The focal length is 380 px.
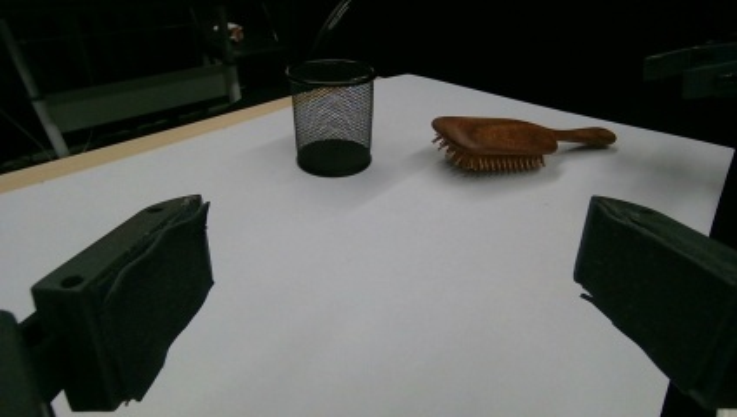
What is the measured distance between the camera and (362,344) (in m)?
0.226

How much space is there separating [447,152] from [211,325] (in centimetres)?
28.9

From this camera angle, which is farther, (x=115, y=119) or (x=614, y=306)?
(x=115, y=119)

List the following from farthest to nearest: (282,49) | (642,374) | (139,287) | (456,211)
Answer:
1. (282,49)
2. (456,211)
3. (642,374)
4. (139,287)

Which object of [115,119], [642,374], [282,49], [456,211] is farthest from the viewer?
[282,49]

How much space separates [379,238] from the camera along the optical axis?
312 mm

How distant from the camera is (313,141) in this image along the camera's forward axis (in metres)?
0.376

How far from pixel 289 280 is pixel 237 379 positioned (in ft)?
0.256

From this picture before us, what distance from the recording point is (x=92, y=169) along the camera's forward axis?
39.7 centimetres

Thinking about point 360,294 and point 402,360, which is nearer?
point 402,360

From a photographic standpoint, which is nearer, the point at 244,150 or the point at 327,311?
the point at 327,311

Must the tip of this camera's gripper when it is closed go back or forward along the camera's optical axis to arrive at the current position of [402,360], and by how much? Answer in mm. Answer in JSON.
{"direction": "forward", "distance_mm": 107}

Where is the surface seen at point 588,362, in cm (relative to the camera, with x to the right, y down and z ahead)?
(12.9, 9.0, 22.0)

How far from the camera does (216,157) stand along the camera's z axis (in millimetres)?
425

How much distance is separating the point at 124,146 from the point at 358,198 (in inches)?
13.44

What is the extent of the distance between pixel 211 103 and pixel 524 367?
78.51 inches

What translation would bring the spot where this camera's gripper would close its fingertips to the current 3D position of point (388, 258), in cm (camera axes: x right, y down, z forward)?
(0.6, 3.6, 18.0)

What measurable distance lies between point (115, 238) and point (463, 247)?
266 millimetres

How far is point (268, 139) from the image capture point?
0.466 meters

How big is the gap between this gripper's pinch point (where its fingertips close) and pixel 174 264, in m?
0.061

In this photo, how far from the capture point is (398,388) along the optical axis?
204 millimetres

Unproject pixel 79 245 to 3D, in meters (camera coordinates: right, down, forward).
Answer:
(-0.228, 0.029, 0.294)

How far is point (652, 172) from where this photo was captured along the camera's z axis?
0.423 metres

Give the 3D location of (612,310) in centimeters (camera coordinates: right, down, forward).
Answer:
(5.4, 2.3, 8.3)

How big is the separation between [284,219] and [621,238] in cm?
28.1

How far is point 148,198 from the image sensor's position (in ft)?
1.156

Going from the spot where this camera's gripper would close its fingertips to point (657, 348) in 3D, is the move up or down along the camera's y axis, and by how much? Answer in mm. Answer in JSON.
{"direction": "down", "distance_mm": 26}
